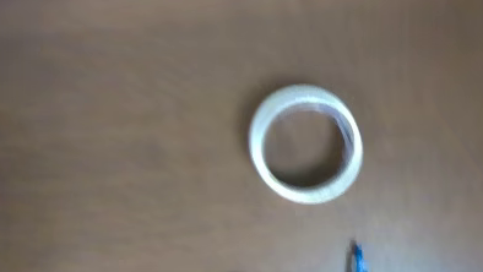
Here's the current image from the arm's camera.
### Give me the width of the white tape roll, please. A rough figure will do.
That'd be about 4 in.

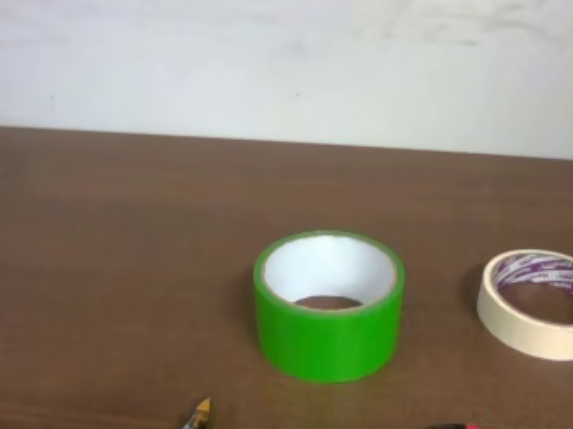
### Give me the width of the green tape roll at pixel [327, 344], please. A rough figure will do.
That'd be about 3 in.

